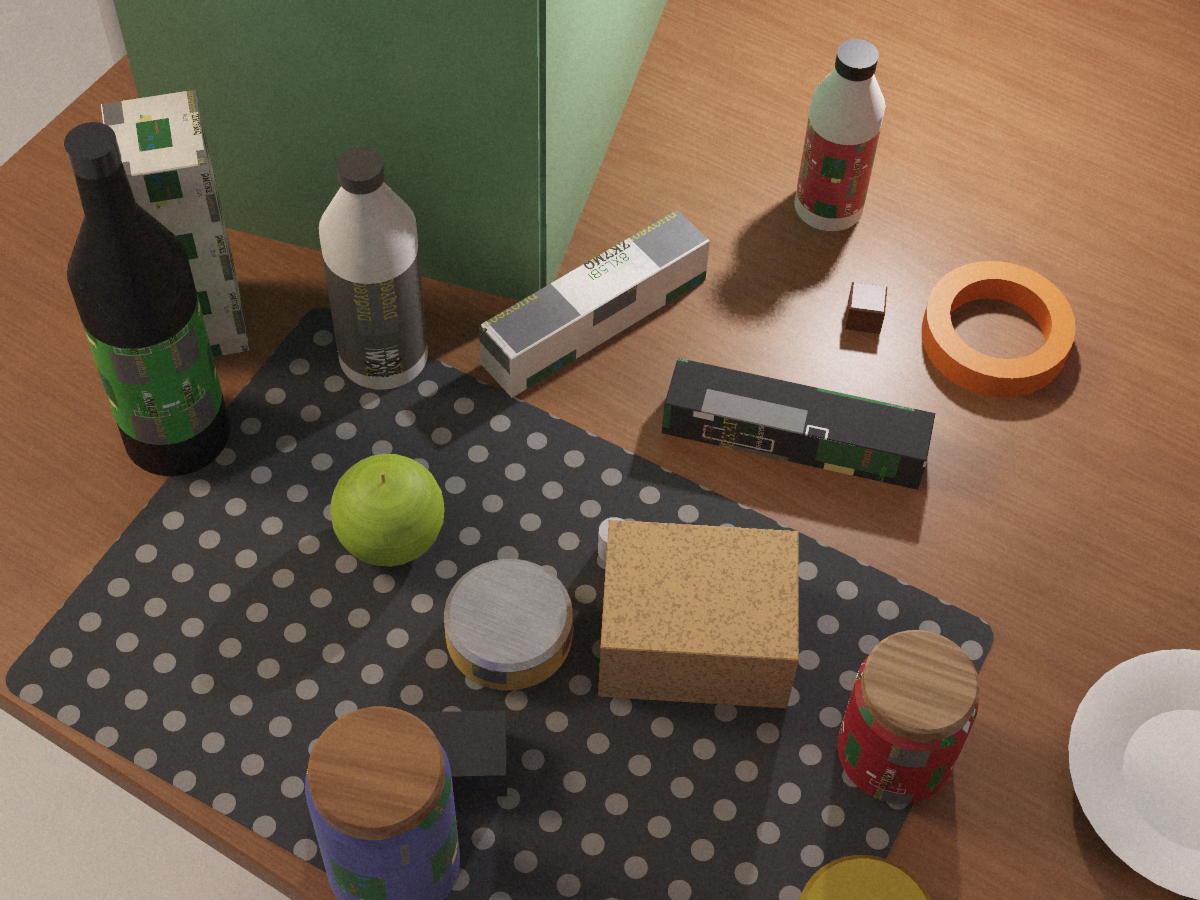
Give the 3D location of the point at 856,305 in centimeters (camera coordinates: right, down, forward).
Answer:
(19.2, -10.8, 136.4)

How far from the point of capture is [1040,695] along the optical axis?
1.22 meters

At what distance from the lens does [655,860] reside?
114.5 centimetres

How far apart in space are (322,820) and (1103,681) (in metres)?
0.52

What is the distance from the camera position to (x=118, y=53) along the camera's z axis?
2.21 meters

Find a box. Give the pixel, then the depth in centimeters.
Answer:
[700, 614], 116.5 centimeters

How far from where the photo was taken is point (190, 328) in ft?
3.91

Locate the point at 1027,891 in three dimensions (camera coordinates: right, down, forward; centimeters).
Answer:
(26.7, 27.6, 114.1)

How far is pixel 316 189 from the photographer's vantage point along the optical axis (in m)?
1.35

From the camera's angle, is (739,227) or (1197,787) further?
(739,227)

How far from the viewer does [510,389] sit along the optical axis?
1333mm

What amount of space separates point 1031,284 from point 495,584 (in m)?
0.48

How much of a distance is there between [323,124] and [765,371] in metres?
0.37

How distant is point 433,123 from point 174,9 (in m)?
0.19

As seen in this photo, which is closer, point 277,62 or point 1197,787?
point 1197,787

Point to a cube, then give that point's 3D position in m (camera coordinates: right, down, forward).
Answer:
(866,307), at (0.199, -0.106, 1.363)

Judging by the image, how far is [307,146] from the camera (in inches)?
51.88

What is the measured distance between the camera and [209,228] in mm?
1242

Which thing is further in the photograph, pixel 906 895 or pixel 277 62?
pixel 277 62
